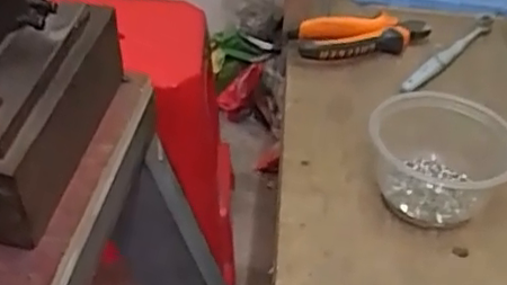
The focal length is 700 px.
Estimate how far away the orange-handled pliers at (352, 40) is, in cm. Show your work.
Opposite edges: (291, 38), (430, 32)
Actual size across the line of sight ≈ 14.1 cm
Size in the image = sqrt((430 - 291)^2 + (38 - 32)^2) = 139 px
Depth = focal length * actual size / size in the image = 700 * 14.1 / 139 = 71.0 cm
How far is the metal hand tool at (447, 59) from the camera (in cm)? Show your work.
Opposite edges: (400, 92), (493, 18)
Actual size across the line of sight ≈ 12.3 cm
Size in the image = sqrt((493 - 400)^2 + (92 - 18)^2) = 119 px
Depth = focal length * actual size / size in the image = 700 * 12.3 / 119 = 72.4 cm
